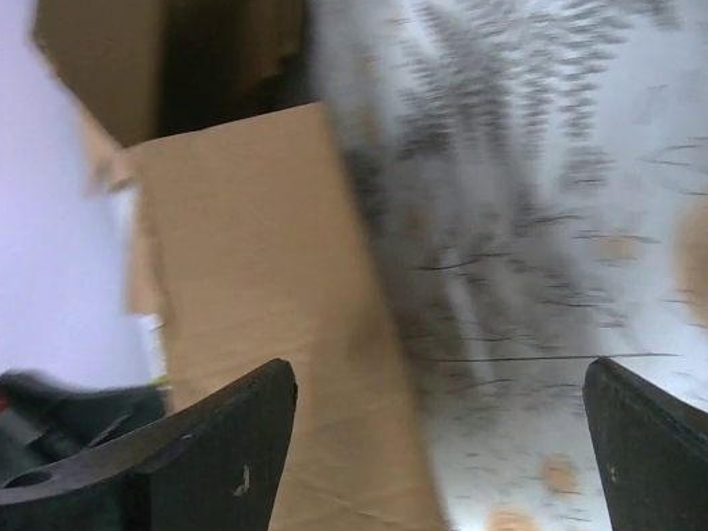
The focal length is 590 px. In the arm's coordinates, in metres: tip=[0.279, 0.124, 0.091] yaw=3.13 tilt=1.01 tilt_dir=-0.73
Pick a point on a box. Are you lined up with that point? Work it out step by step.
Box: pixel (252, 264)
Going straight down, the gripper lands at: (631, 301)
Gap right in the image ≈ -0.053 m
Gap up in the image ≈ 0.020 m
Image right, in the arm's axes = (cos(yaw), sin(yaw)) = (cos(3.13), sin(3.13)) = (-1.000, 0.012)
Image up, in the arm's axes = (-sin(yaw), cos(yaw)) = (-0.012, -1.000)
Move = gap right × image right + gap up × image up = -0.053 × (-1.000, 0.012) + 0.020 × (-0.012, -1.000) = (0.053, -0.021) m
Target = tip + move = (0.279, 0.124) + (0.053, -0.021) = (0.332, 0.103) m
Length of the move = √(0.053² + (-0.021)²) = 0.057 m
Lined up (within 0.02 m)? 0.057 ≥ 0.02, so no
